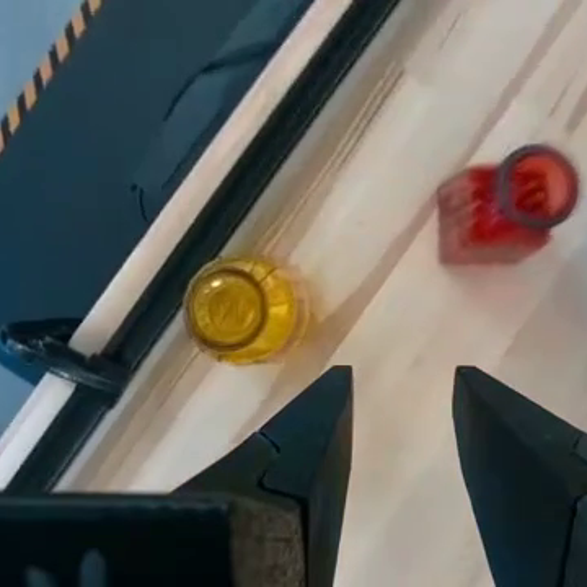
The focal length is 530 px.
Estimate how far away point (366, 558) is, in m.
0.330
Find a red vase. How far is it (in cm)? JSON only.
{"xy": [506, 201], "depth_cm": 22.7}
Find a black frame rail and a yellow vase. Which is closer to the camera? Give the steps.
Black frame rail: pixel (251, 173), depth ≈ 33.0 cm
Yellow vase: pixel (245, 295), depth ≈ 22.6 cm
Comparison: 22.6 < 33.0
Answer: yellow vase
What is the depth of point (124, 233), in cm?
115.6
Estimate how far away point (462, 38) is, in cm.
34.1
